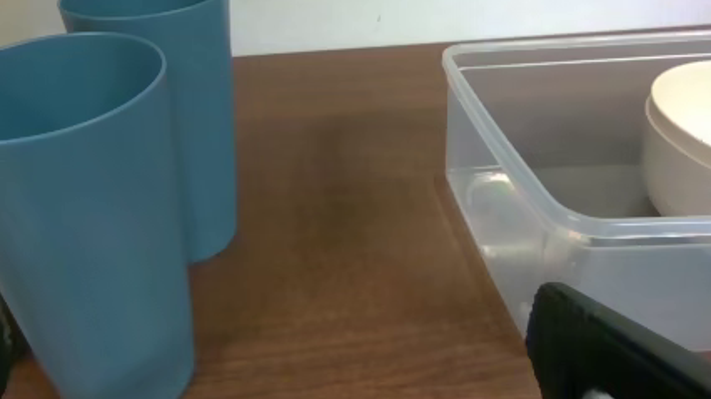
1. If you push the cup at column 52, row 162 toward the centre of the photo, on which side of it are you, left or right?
left
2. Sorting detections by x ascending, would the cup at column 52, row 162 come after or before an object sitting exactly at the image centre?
before
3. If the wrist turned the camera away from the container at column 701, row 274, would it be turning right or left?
left
